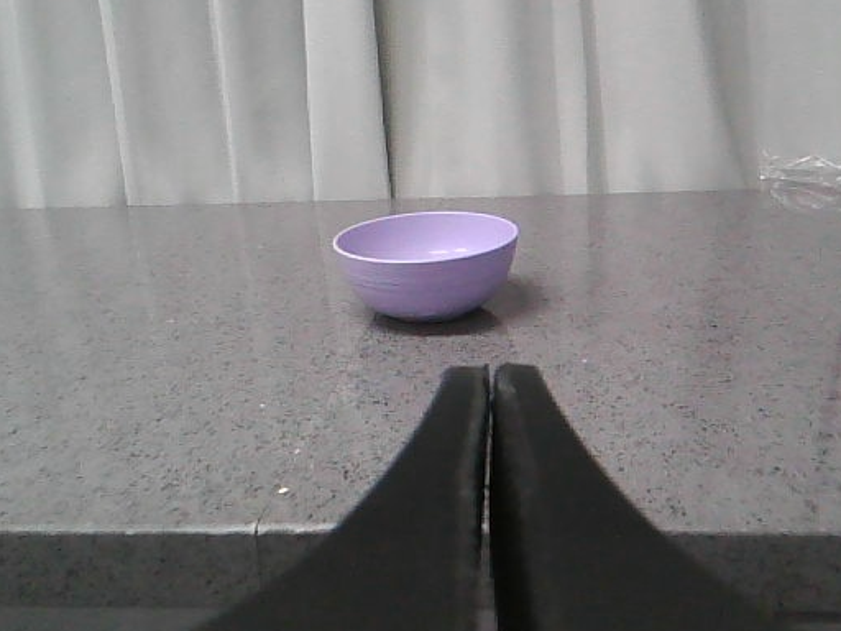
Query: The bowl located at (416, 265) left of the gripper?
Result: yep
Query: distance from camera to the bowl located at (416, 265), in inches? Number only.
Result: 20.6
